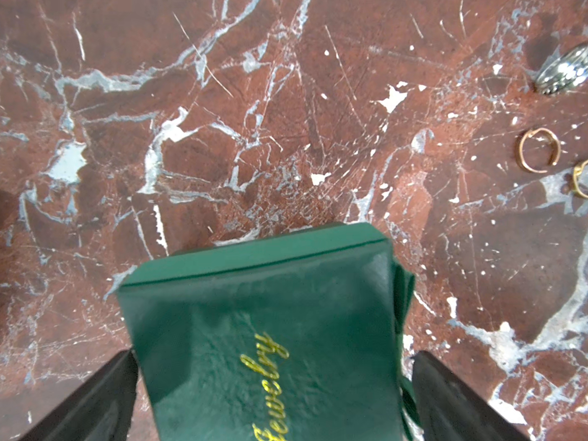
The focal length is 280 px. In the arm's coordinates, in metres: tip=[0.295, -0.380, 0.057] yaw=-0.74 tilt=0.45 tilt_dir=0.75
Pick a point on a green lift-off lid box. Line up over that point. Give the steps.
Green lift-off lid box: pixel (268, 327)
Where the gripper would land: (277, 367)
Offset right in the image ≈ -0.003 m
Offset up in the image ≈ 0.016 m
Image right, in the arm's axes = (cos(yaw), sin(yaw)) = (cos(-0.74), sin(-0.74)) = (0.738, -0.674)
Image up, in the arm's axes = (-sin(yaw), cos(yaw)) = (0.674, 0.738)
Move = offset right · image right + offset up · image up = -0.003 · (0.738, -0.674) + 0.016 · (0.674, 0.738) = (0.009, 0.014) m
Target = tip + move = (0.295, -0.380) + (0.009, 0.014) = (0.304, -0.366) m
Distance to move = √(0.009² + 0.014²) = 0.017 m
Lined up already (within 0.02 m)? 0.017 < 0.02, so yes
